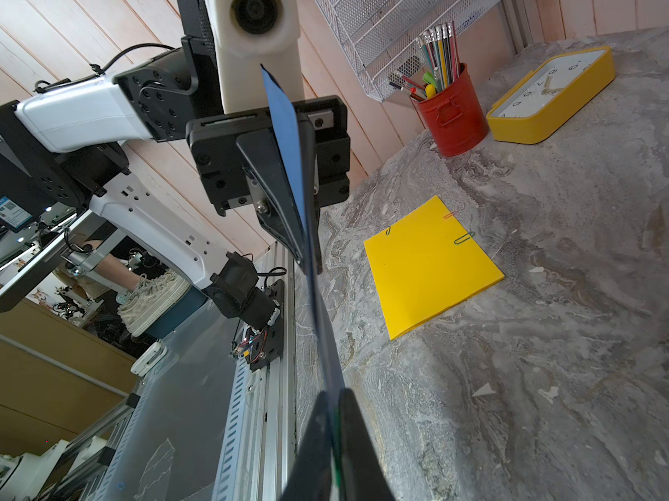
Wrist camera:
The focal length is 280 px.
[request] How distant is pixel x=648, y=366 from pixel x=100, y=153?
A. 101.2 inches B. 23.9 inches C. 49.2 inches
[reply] B.
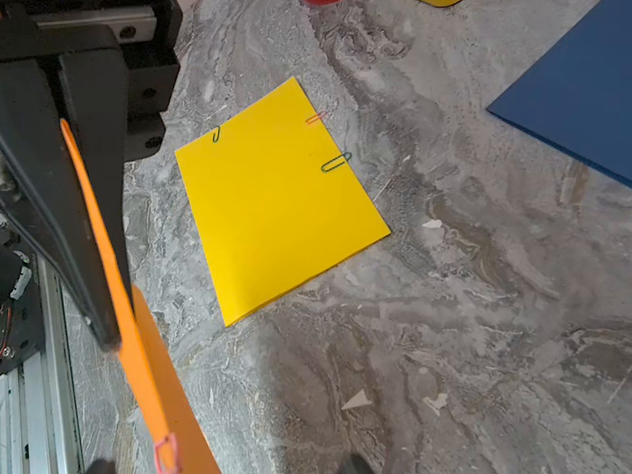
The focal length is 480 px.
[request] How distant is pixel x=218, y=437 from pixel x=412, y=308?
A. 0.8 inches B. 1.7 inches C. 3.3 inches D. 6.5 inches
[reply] D.
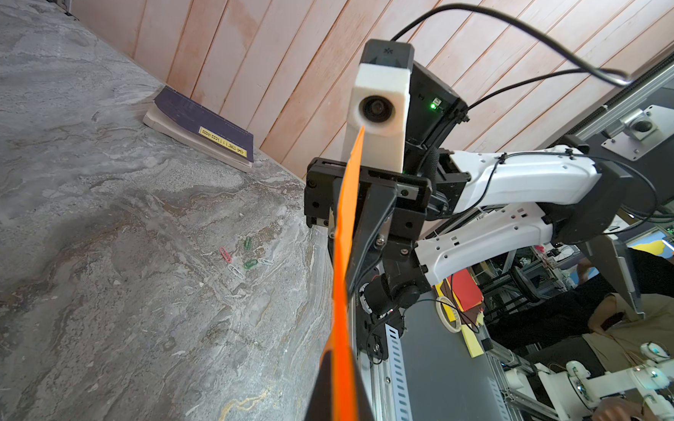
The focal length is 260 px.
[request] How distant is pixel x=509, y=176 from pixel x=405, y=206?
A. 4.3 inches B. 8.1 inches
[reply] B.
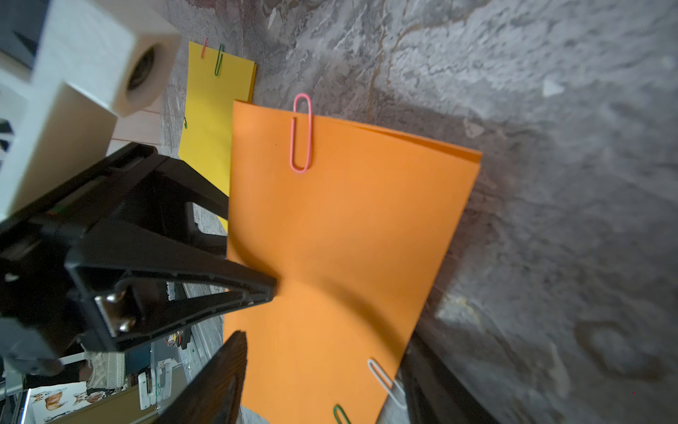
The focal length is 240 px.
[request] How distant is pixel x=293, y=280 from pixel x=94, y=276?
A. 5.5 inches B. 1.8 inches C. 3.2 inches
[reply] C.
